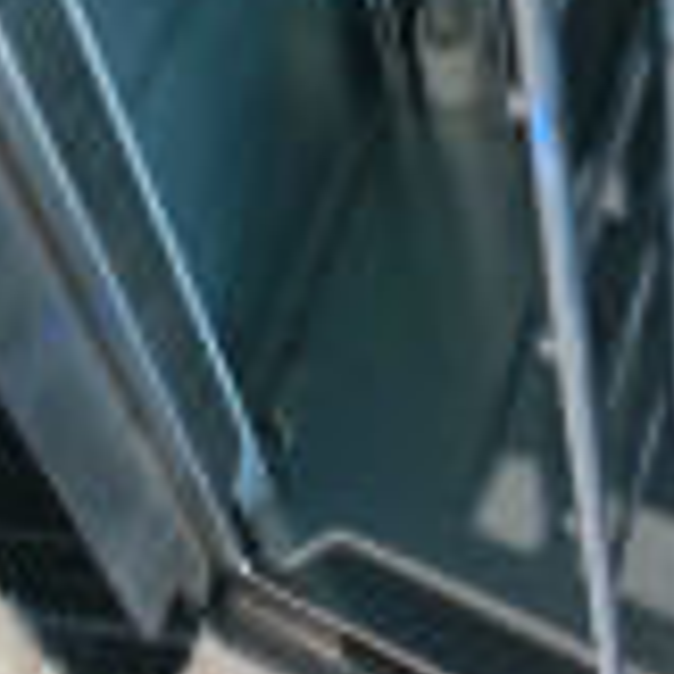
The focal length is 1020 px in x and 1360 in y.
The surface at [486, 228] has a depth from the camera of 21 centimeters.
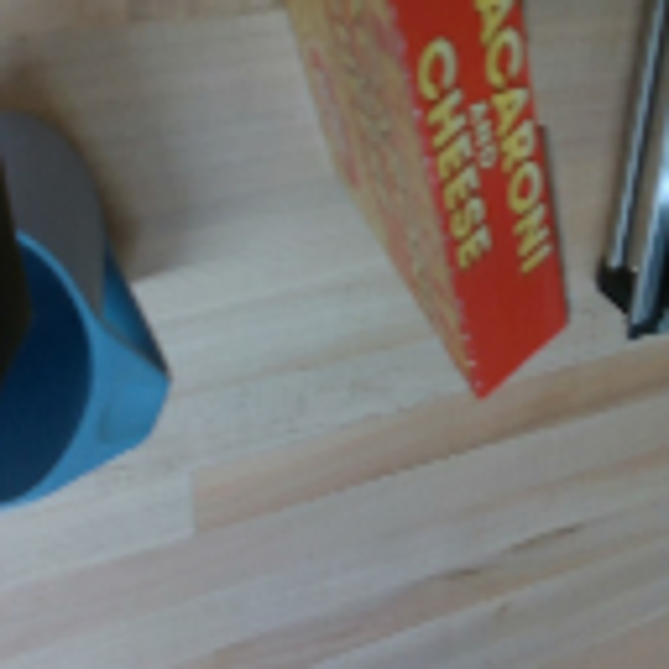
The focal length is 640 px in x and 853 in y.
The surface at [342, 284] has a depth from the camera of 38 centimeters.
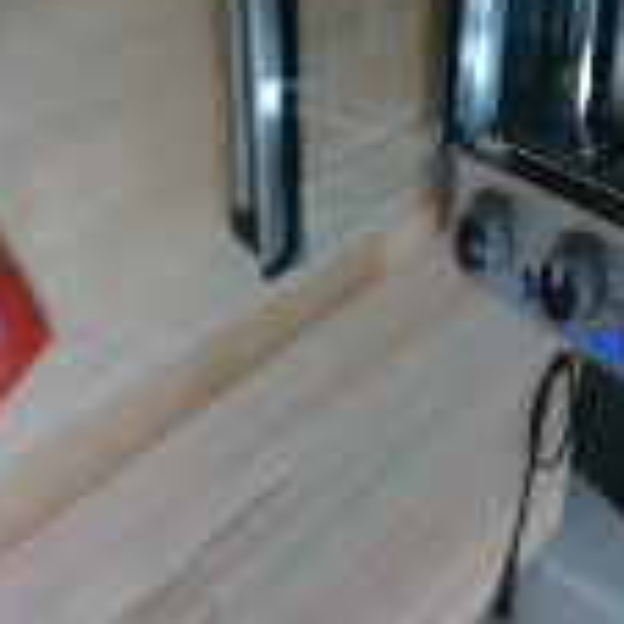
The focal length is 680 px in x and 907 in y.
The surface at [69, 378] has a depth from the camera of 37 centimeters.
